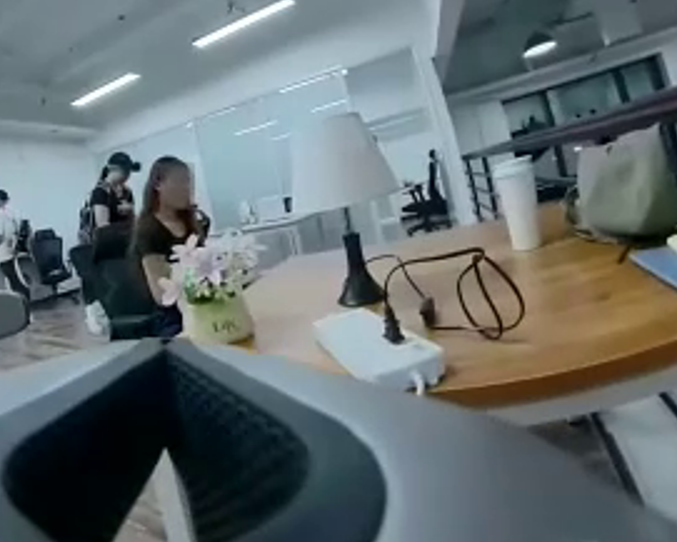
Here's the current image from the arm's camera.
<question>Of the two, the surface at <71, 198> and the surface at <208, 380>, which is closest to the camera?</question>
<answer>the surface at <208, 380></answer>
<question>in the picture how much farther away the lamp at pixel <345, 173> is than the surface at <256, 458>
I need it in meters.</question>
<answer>roughly 0.585 metres</answer>
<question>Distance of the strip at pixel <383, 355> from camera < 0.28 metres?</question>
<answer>no</answer>
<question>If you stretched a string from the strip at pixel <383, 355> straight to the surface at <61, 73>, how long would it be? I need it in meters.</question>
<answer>roughly 5.842 metres</answer>
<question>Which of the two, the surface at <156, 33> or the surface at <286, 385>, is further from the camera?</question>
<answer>the surface at <156, 33></answer>
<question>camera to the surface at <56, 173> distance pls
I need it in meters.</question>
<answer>roughly 4.364 metres</answer>
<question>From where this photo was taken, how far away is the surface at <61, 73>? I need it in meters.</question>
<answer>roughly 3.827 metres</answer>
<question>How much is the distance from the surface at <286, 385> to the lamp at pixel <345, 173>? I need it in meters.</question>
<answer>roughly 0.611 metres</answer>
